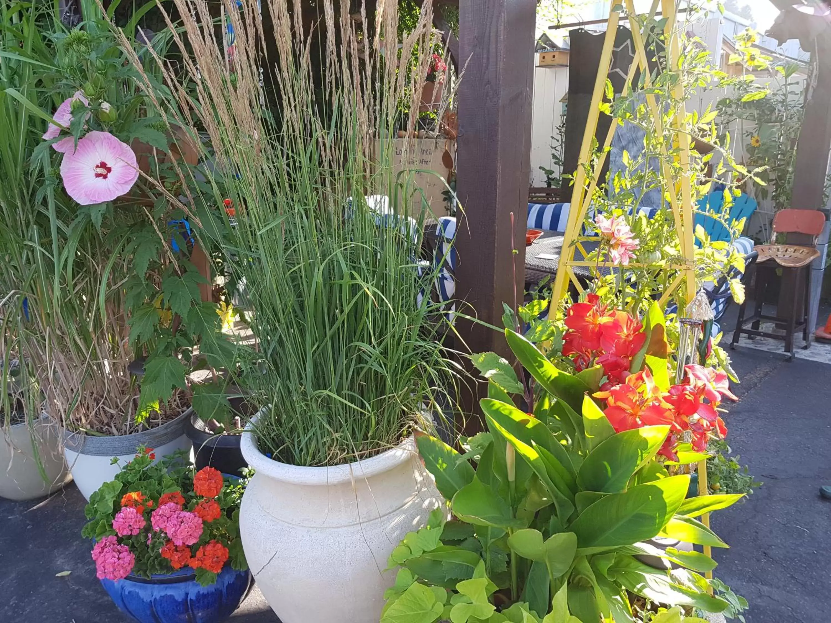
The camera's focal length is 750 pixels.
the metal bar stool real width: 0.40 m
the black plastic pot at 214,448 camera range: 2.24 m
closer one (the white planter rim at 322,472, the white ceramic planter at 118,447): the white planter rim
